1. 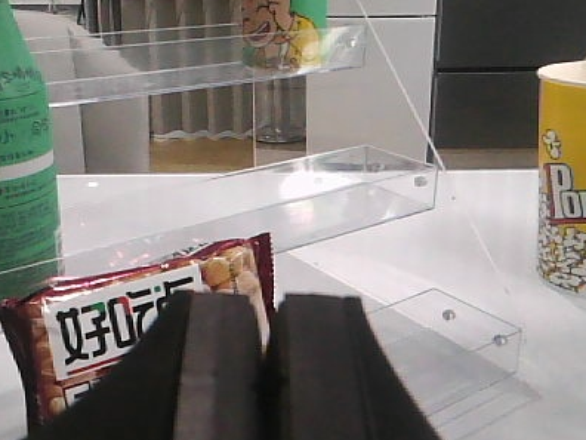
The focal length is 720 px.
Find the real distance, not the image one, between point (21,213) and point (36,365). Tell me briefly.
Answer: roughly 2.9in
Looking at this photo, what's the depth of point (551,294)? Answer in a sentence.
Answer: I'd estimate 24.1in.
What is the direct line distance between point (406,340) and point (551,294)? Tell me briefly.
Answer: Around 5.8in, point to point.
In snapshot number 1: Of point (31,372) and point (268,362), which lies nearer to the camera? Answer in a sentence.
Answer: It's point (268,362).
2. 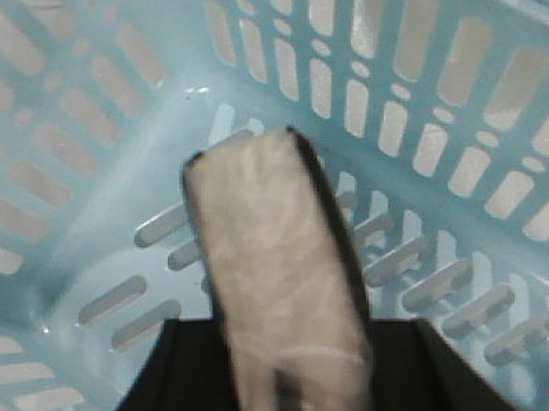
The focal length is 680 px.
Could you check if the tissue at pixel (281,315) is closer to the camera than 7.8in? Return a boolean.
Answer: true
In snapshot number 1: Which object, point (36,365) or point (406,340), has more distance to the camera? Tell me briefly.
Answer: Probably point (406,340).
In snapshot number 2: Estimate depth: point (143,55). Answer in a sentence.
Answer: It's 12.6in away.
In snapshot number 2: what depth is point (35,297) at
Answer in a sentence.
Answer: That's 13.4in.
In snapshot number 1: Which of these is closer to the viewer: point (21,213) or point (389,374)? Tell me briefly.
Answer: Point (389,374), I think.
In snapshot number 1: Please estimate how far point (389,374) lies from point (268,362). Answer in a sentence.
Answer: I get 0.6in.
